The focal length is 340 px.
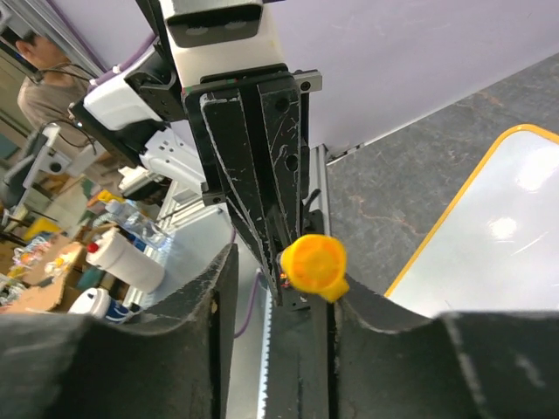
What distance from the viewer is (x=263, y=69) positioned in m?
0.185

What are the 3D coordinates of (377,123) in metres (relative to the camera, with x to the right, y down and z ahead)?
(0.221, -0.192, 0.754)

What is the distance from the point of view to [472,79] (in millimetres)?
671

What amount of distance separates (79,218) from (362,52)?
154.43 inches

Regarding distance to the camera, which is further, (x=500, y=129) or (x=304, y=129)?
(x=500, y=129)

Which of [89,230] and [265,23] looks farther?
[89,230]

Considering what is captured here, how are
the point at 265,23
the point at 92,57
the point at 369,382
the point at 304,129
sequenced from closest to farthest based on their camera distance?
the point at 369,382
the point at 265,23
the point at 304,129
the point at 92,57

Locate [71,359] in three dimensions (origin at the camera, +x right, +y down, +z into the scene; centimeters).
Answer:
(-2.0, 1.4, 3.3)

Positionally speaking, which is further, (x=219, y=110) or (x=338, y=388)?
(x=219, y=110)

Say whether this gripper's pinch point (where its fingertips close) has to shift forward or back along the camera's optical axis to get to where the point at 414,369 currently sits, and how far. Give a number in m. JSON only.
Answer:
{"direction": "back", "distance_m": 0.104}

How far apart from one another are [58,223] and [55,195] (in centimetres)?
56.8

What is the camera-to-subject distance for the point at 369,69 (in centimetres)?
67.1

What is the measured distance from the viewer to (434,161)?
0.566 m

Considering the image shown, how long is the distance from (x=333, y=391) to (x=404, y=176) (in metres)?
0.548

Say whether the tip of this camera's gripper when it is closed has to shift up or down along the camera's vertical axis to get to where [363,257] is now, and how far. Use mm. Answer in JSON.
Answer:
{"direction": "down", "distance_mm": 56}

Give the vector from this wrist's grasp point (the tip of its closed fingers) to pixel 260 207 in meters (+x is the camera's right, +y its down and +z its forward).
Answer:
(-0.008, -0.020, 0.045)

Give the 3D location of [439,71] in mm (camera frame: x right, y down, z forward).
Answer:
(318, -273, 664)

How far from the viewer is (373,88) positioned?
2.290 ft

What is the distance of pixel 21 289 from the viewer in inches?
100.33

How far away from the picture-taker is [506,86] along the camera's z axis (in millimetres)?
579

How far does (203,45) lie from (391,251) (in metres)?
0.416

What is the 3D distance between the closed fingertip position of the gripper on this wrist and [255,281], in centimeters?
50.2

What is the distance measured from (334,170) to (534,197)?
0.450 m

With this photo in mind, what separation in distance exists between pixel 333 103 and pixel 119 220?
0.607 meters

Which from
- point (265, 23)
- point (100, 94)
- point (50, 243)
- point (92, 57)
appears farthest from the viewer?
point (50, 243)

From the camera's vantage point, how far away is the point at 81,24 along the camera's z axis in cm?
65.4

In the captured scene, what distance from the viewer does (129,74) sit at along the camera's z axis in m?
0.310
